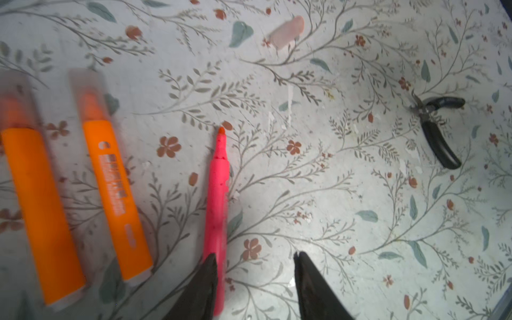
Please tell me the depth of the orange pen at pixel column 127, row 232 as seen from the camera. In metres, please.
0.108 m.

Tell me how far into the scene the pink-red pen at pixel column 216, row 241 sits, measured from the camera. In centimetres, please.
12.0 cm.

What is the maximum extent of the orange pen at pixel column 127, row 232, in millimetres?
143 mm.

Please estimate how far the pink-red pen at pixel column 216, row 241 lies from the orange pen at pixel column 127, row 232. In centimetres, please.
5.3 cm.

